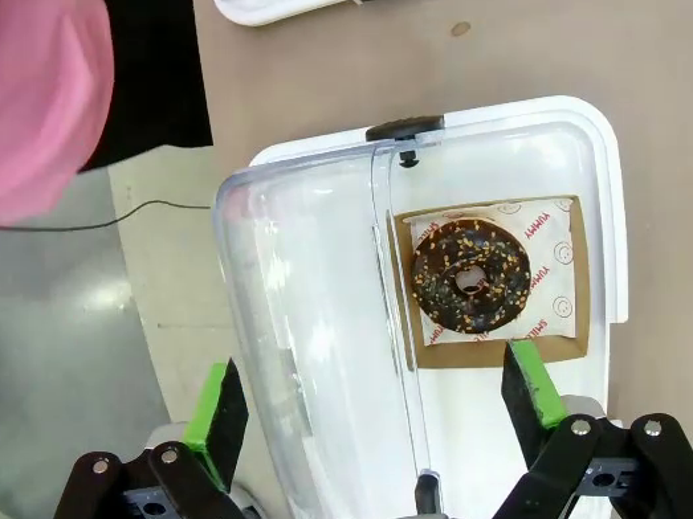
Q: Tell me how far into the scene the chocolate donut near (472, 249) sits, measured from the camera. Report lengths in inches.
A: Depth: 13.7 in.
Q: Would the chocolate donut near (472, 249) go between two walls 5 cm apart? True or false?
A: false
